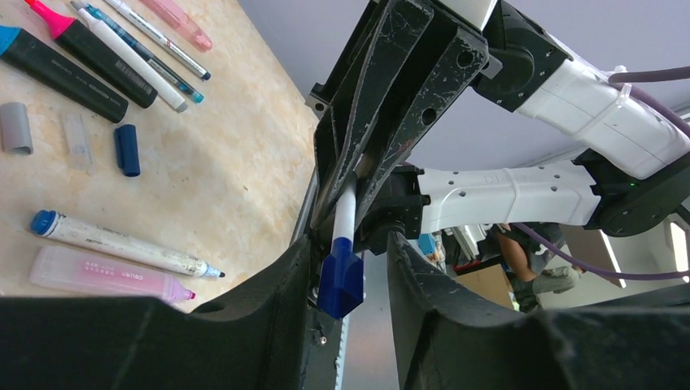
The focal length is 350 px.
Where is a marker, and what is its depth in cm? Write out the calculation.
Pixel: (70, 34)
Endpoints: (81, 61), (98, 39)
Apparent size = √((98 - 81)² + (61 - 39)²) = 28 px
Actual size ≈ 2.2 cm
Distance from the camera = focal length × actual size / apparent size = 350 × 2.2 / 28 = 27.5 cm
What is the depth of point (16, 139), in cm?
20.4
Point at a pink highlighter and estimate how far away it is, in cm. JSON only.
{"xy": [70, 270], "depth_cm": 19.9}
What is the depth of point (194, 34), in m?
0.391
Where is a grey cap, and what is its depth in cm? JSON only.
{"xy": [18, 145], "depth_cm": 20.3}
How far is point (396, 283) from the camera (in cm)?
10.9
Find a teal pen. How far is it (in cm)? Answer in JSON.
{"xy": [156, 64], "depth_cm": 32.7}
